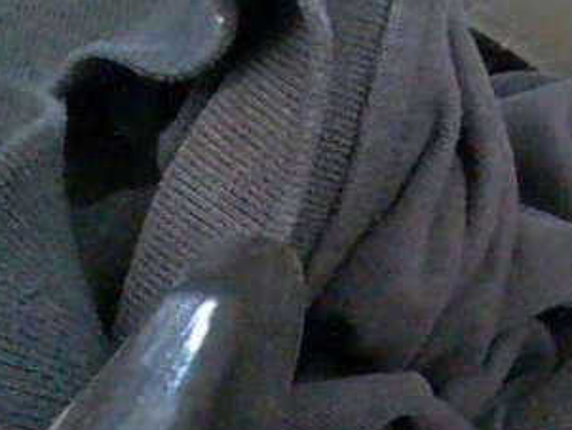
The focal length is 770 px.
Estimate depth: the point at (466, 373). 5.6 inches
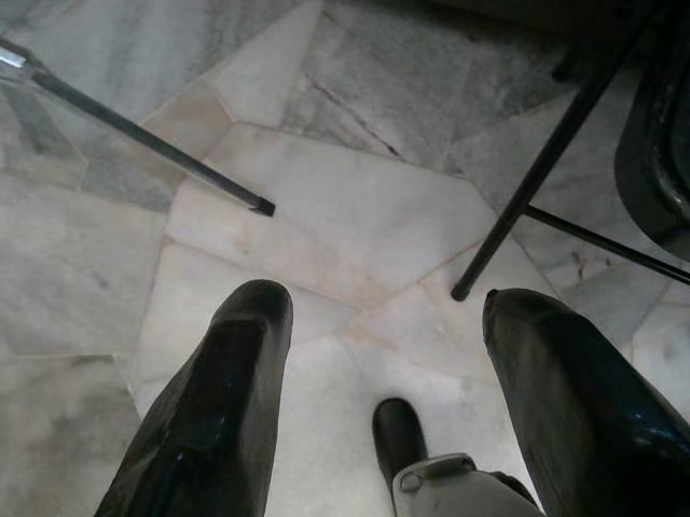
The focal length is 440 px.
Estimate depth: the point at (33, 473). 25.8 inches
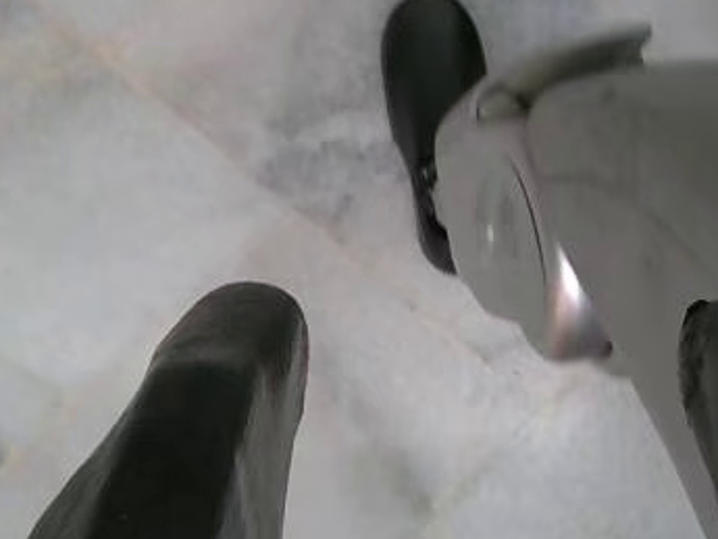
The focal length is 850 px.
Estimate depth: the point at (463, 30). 22.5 inches
